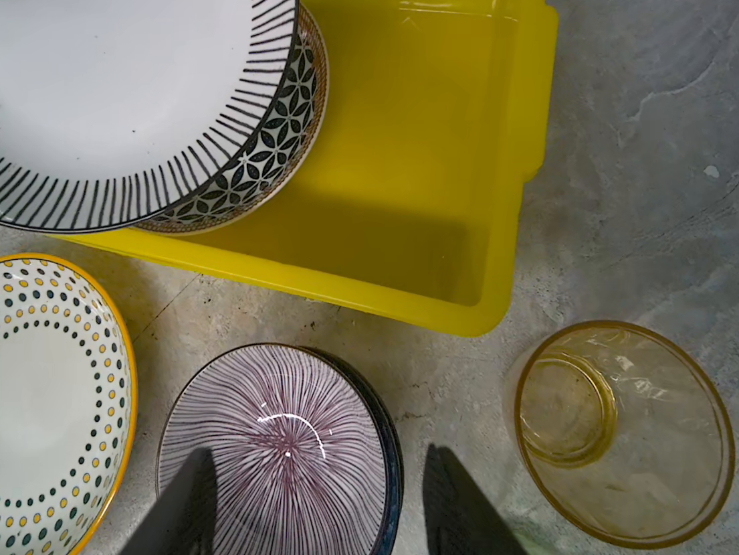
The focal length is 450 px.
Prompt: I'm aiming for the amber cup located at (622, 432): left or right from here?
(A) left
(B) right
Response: B

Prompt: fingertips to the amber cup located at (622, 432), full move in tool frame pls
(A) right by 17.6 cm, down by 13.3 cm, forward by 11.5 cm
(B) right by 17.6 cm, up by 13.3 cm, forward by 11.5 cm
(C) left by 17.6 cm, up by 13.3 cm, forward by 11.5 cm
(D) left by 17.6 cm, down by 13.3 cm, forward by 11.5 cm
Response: A

